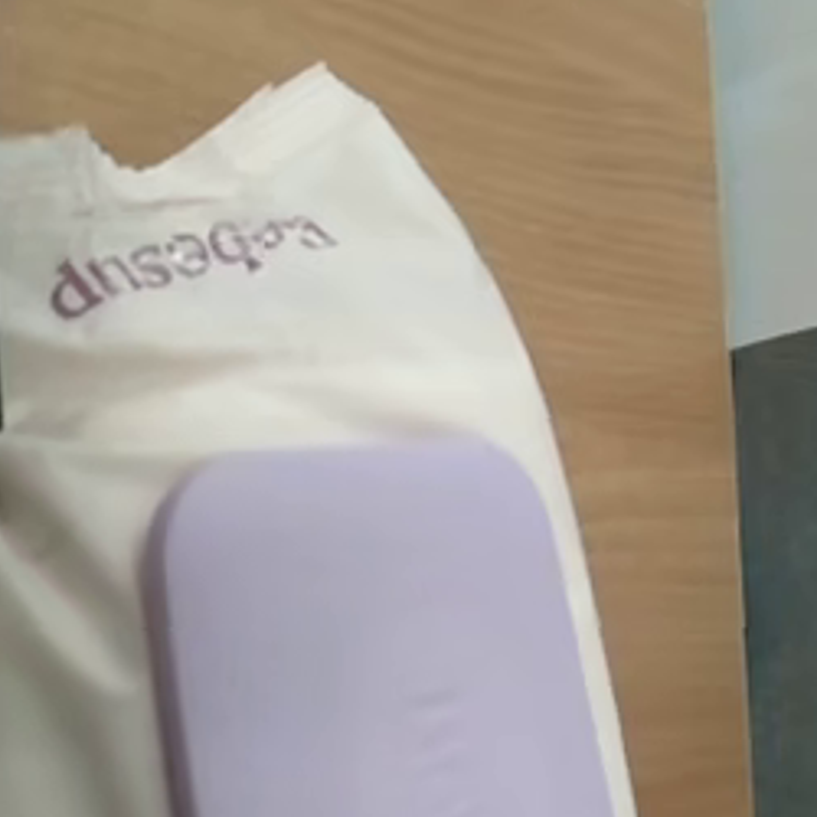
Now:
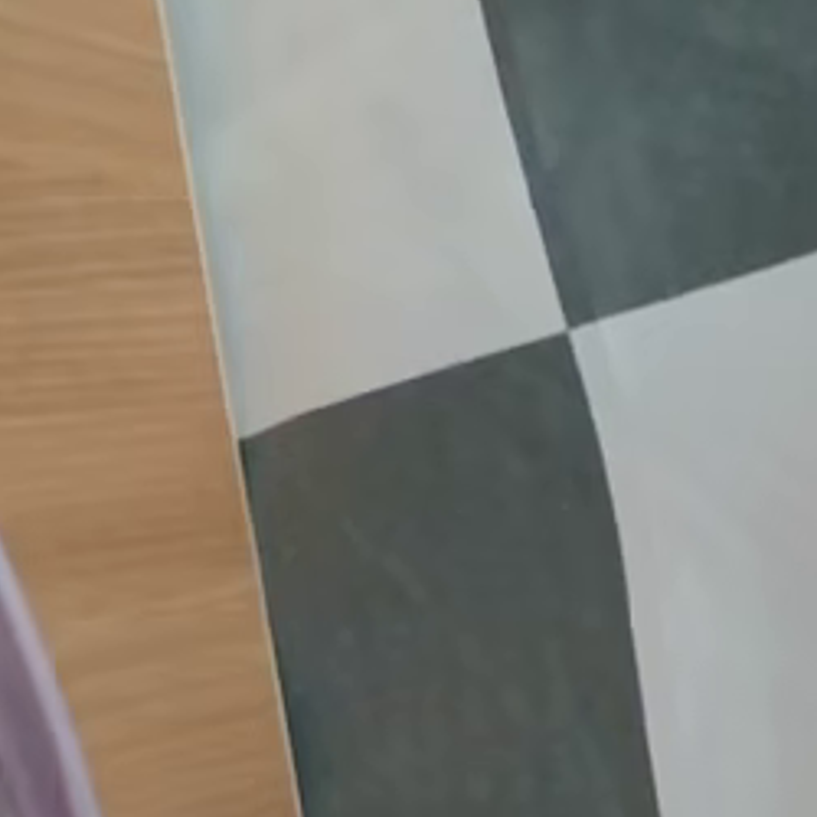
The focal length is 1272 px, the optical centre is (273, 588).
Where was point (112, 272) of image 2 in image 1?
[661, 187]
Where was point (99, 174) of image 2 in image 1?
[659, 104]
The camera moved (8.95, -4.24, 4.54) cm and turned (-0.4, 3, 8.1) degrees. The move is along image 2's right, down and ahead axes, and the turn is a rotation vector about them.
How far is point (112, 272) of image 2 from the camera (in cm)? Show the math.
Match in image 1: (661, 187)
Lens distortion: small
With the camera's turn undone = (661, 187) rotated by (0.4, -3, -8.1) degrees = (530, 137)
Parallax in x = 530 − 112 = 418 px
Pixels from centre = 530 − 273 = 257 px
Depth = (focal length × move right − pixels from centre × move ahead) ÷ parallax = (1272 × 8.95 − 257 × 4.54) ÷ 418 = (11384.4 − 1166.78) ÷ 418 = 10217.62 ÷ 418 = 24.4 cm
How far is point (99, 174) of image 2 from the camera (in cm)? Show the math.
Match in image 1: (659, 104)
Lens distortion: small
With the camera's turn undone = (659, 104) rotated by (0.4, -3, -8.1) degrees = (517, 56)
Parallax in x = 517 − 99 = 418 px
Pixels from centre = 517 − 273 = 244 px
Depth = (focal length × move right − pixels from centre × move ahead) ÷ parallax = (1272 × 8.95 − 244 × 4.54) ÷ 418 = (11384.4 − 1107.76) ÷ 418 = 10276.64 ÷ 418 = 24.6 cm
